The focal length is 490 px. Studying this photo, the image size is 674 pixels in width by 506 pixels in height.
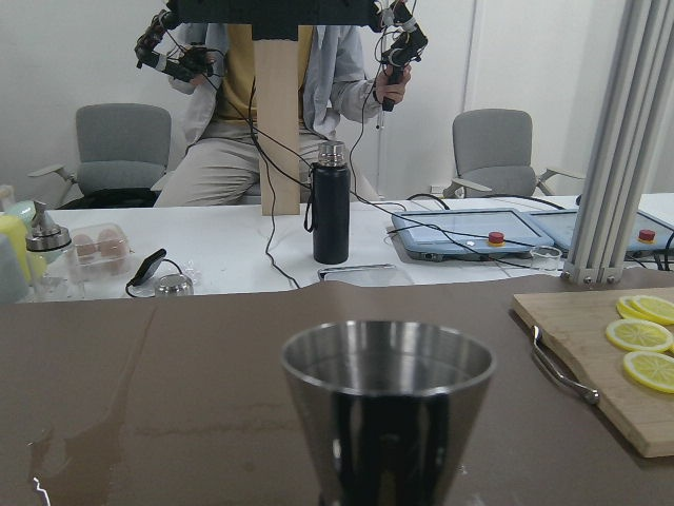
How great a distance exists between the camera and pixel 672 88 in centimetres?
54.1

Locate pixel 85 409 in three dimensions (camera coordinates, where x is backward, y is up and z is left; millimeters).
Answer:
(-429, -135, 221)

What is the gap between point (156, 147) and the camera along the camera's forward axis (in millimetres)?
2135

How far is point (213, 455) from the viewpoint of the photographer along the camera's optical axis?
382 mm

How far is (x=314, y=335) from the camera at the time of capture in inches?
10.64

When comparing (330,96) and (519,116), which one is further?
(519,116)

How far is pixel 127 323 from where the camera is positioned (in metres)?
0.562

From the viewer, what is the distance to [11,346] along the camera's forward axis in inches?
20.36

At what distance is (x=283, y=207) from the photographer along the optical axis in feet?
3.902

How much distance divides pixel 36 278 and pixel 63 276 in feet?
0.106

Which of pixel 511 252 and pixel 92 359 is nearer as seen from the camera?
pixel 92 359

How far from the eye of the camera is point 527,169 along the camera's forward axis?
2179 mm

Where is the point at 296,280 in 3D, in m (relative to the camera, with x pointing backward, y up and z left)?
(-0.894, -0.046, 0.075)

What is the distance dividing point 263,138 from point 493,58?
5.607 ft

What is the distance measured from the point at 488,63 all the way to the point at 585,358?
2236 mm

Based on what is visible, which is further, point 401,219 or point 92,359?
point 401,219

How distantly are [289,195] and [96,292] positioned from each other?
49.7cm

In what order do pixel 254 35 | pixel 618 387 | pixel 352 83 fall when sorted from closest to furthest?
pixel 618 387 < pixel 254 35 < pixel 352 83

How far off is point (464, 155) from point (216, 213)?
1239 millimetres

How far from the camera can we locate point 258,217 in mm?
1206

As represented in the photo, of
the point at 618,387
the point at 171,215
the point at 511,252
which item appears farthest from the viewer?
the point at 171,215

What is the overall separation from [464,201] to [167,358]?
95.9cm

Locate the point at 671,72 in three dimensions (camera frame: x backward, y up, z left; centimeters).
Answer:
(-52.8, 19.9, -36.3)
